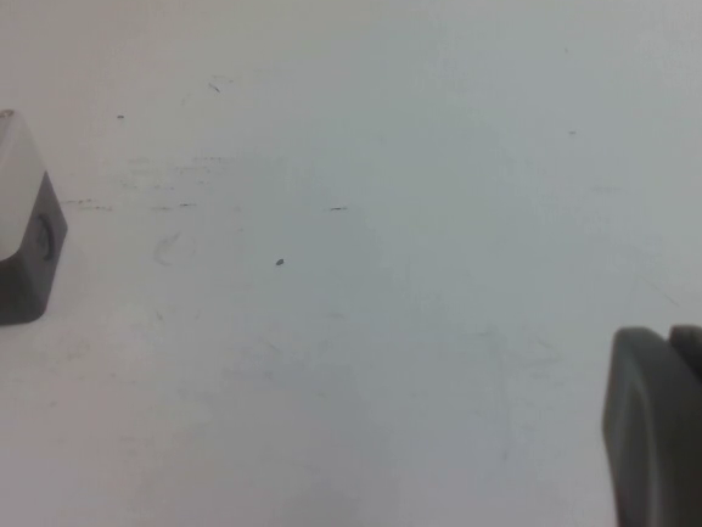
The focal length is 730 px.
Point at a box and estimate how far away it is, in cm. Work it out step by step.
Position in the image: (22, 236)
Edges: (33, 141), (33, 320)
Size in pixels = 320 - 141 = 179 px
Real size ≈ 7.9 cm
Distance from the camera = focal length · real size / size in pixels = 730 · 7.9 / 179 = 32.2 cm
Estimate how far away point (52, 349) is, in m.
0.307
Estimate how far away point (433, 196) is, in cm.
37.6
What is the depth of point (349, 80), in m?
0.476
